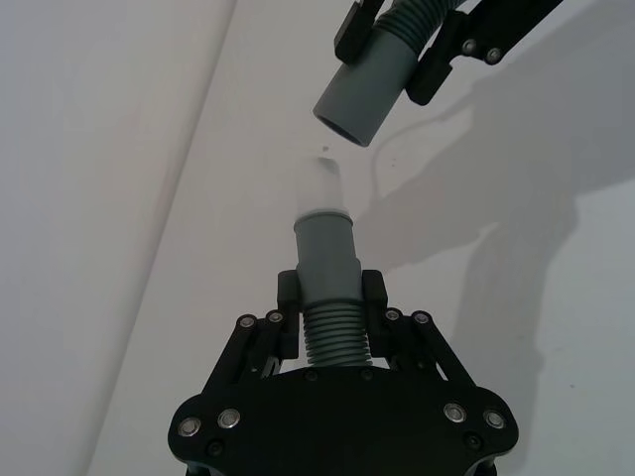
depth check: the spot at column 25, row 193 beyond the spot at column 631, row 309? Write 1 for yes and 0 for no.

1

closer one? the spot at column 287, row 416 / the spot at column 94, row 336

the spot at column 287, row 416

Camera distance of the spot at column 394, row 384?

around 11.1cm

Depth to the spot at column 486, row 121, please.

around 24.0cm

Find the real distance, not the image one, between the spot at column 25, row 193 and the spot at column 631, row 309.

around 39.4cm

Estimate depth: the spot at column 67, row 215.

around 32.6cm

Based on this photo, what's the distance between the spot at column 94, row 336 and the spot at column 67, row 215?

around 10.6cm

